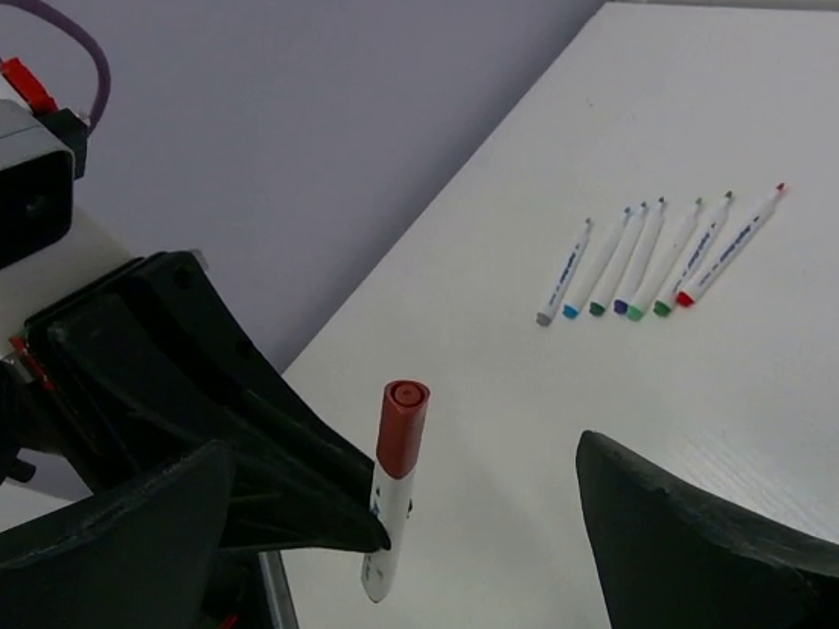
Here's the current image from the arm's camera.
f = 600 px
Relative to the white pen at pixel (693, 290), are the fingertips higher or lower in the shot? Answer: lower
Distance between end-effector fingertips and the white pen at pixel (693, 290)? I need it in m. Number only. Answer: 0.355
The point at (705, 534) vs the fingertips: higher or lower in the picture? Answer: lower
